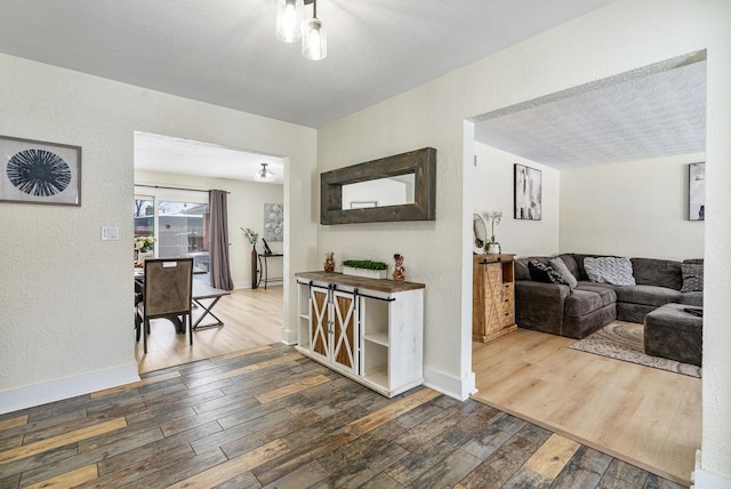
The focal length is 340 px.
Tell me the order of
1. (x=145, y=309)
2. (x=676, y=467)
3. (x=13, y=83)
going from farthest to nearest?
1. (x=145, y=309)
2. (x=13, y=83)
3. (x=676, y=467)

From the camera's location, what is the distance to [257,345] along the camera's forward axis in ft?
11.9

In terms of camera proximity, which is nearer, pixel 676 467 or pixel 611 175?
pixel 676 467

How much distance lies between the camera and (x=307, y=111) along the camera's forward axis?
3.31 m

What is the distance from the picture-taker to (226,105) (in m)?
3.15

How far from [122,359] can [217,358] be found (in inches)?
30.2

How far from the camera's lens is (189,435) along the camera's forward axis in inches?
79.0

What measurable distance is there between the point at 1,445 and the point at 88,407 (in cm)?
45

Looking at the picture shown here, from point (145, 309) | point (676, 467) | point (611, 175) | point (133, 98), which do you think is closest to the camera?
point (676, 467)

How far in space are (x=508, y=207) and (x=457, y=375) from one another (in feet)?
10.7

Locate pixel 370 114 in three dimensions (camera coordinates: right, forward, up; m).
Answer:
(0.05, 3.21, 1.22)

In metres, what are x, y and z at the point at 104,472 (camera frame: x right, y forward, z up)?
(-1.30, 1.70, -1.14)

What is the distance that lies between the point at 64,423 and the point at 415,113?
3259mm

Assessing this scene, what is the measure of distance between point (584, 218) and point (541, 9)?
5145 mm

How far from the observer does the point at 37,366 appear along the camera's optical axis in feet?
7.95

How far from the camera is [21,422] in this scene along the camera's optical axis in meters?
2.18

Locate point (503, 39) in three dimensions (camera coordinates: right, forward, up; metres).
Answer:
(0.85, 2.10, 1.26)

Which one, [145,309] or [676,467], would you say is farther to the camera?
[145,309]

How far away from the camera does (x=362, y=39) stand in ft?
6.87

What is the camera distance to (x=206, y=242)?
23.6ft

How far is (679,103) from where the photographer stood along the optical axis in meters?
3.09

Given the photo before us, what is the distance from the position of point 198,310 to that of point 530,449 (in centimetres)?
472

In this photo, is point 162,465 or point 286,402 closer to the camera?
point 162,465
